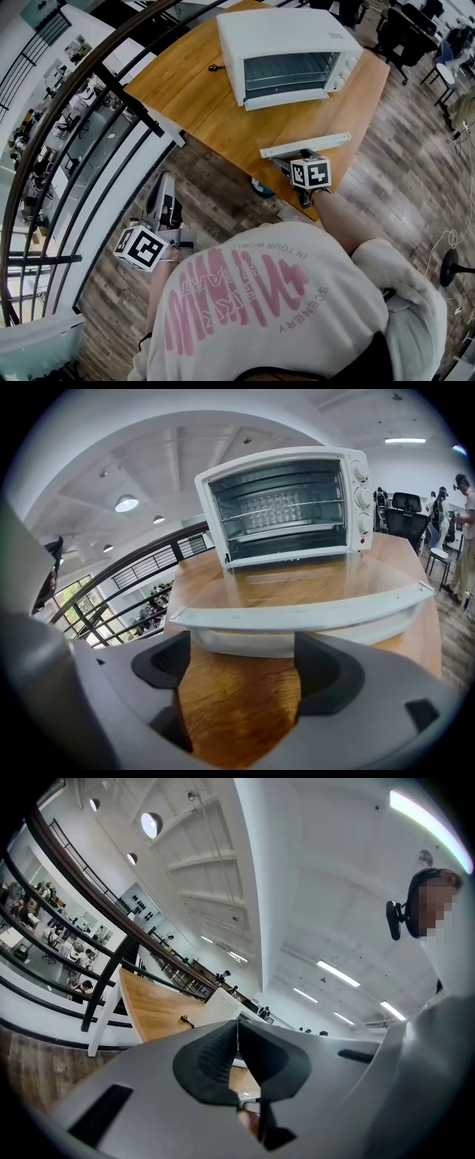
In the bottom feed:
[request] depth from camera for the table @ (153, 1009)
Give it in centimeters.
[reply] Roughly 41.6 cm.
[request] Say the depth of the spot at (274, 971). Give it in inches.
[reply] The spot at (274, 971) sits about 204.7 in away.
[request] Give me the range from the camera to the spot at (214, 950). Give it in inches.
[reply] That's 245.8 in.
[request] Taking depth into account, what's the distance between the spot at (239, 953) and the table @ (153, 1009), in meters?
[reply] Somewhere around 5.530 m.
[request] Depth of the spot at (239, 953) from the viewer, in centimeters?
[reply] Somewhere near 584.5 cm.
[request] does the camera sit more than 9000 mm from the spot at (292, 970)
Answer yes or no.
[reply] No.
